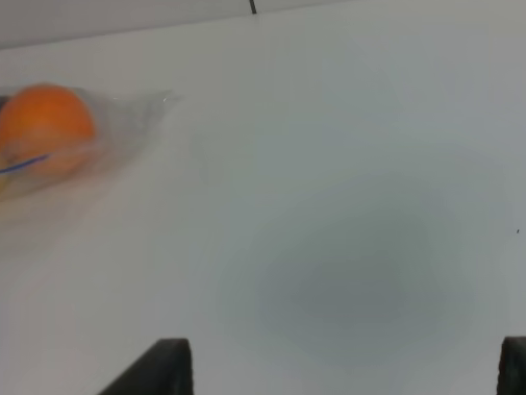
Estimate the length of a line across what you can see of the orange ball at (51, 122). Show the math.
Real span ≈ 6.8 cm
Opposite edges: (29, 159), (71, 90)
Span in the image = √((71 − 29)² + (159 − 90)²) = 81 px
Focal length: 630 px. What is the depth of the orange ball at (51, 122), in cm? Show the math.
Depth = focal length × real span ÷ span in the image = 630 × 6.8 ÷ 81 = 52.9 cm
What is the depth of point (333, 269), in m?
0.460
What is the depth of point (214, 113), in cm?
59.7
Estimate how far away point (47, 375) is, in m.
0.436
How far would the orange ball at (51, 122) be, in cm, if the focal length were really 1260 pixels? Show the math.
Depth = focal length × real span ÷ span in the image = 1260 × 6.8 ÷ 81 = 105.8 cm
